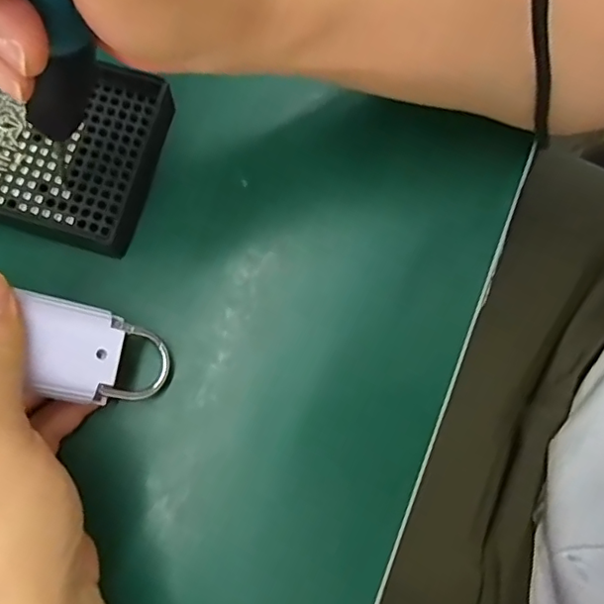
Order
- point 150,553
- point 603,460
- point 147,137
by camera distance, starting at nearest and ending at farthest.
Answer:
point 150,553 → point 147,137 → point 603,460

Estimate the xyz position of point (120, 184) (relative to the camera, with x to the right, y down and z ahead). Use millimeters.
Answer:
(-89, -57, 262)

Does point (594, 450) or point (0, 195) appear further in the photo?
point (594, 450)

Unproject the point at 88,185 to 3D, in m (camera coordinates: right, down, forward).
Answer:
(-0.105, -0.057, 0.260)

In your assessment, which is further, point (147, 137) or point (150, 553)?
point (147, 137)

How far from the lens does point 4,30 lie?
5.38 inches

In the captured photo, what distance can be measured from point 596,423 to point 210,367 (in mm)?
253

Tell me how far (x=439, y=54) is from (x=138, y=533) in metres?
0.236

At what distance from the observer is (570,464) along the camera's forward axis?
1.164ft

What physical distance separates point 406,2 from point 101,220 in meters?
0.159

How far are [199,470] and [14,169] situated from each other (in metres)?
0.172

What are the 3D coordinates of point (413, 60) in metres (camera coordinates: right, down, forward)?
(0.042, -0.094, 0.220)

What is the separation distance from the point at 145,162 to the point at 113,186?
0.020 meters

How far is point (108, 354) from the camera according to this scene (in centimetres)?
22.3

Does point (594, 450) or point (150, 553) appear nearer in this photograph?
point (150, 553)

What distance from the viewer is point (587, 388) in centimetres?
38.6

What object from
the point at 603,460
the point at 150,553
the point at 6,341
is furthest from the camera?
the point at 603,460

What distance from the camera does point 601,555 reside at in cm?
31.3

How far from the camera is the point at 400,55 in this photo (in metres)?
0.216

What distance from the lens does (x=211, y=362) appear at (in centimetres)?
26.2

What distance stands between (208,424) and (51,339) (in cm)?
8.7

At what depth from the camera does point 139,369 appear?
0.260 meters

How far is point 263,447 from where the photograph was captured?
290 millimetres
